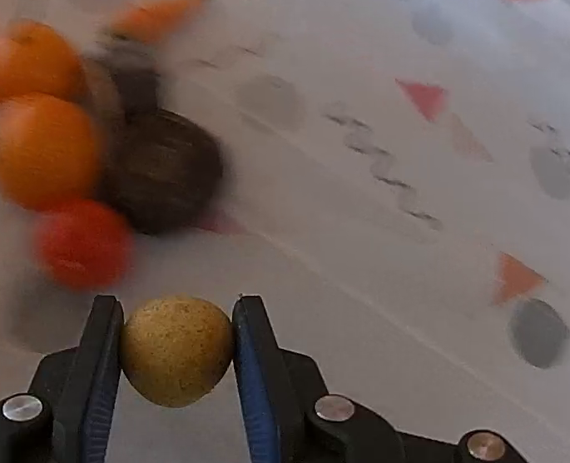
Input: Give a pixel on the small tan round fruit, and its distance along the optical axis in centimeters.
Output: (x=175, y=360), 10.6 cm
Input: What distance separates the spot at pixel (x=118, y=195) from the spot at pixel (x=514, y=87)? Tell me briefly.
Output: Looks like 21.8 cm.
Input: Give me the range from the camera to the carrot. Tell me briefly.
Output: It's about 20.5 cm away.
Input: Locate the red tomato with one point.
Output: (x=83, y=243)
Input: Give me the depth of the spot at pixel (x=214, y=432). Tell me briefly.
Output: About 15.3 cm.
